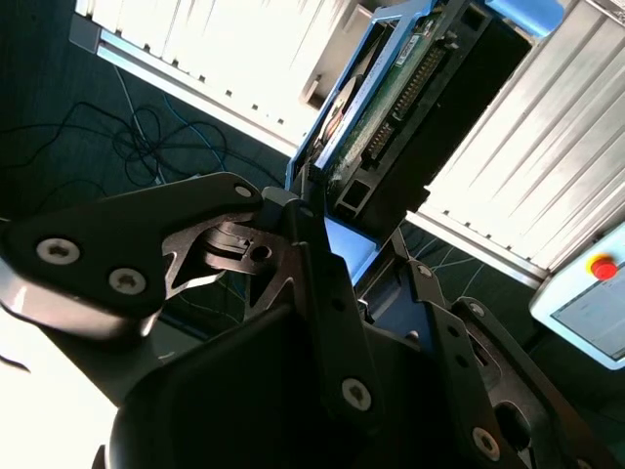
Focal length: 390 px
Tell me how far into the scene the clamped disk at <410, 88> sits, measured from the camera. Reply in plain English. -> From the look of it, the clamped disk at <410, 88> is 12.4 centimetres from the camera.
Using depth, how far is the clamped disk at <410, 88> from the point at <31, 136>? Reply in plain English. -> From the clamped disk at <410, 88> to the point at <31, 136> it is 177.7 centimetres.
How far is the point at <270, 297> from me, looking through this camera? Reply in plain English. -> Measured from the camera, the point at <270, 297> is 10.8 centimetres away.
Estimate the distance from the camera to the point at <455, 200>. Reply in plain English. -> Relative to the camera, the point at <455, 200> sits at a depth of 57.3 centimetres.
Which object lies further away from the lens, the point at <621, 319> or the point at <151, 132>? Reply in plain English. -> In this photo, of the point at <621, 319> and the point at <151, 132>, the more distant one is the point at <151, 132>.
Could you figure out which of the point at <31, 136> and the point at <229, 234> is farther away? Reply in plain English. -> Between the point at <229, 234> and the point at <31, 136>, the one that lies farther from the camera is the point at <31, 136>.
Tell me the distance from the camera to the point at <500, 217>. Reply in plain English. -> The range from the camera to the point at <500, 217> is 57.9 centimetres.
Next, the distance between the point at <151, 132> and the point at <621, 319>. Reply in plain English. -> A straight line from the point at <151, 132> to the point at <621, 319> would be 146.5 centimetres long.
